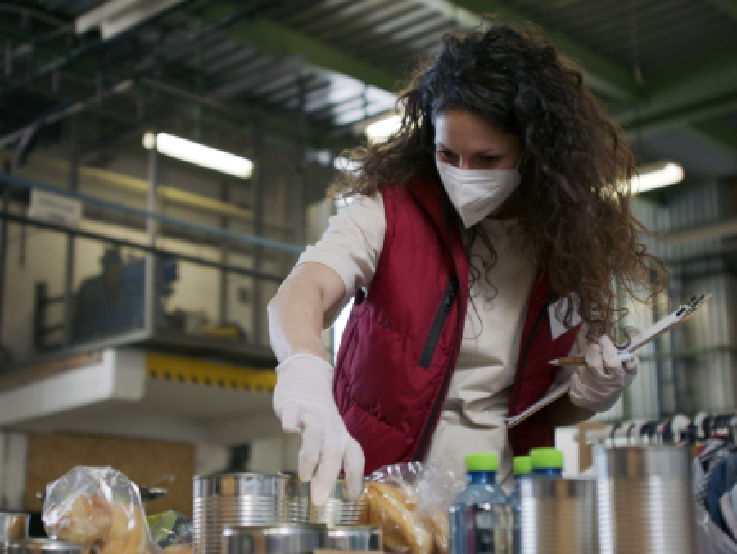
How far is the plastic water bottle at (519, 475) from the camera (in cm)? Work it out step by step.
Opposite edges: (523, 455), (519, 509)
Actual size ~ 6.9 cm
Apparent size = sqrt((523 - 519)**2 + (509 - 455)**2) = 54 px
Focal length ~ 1030 px
Distance from the camera = focal length * actual size / apparent size = 1030 * 6.9 / 54 = 131.6 cm
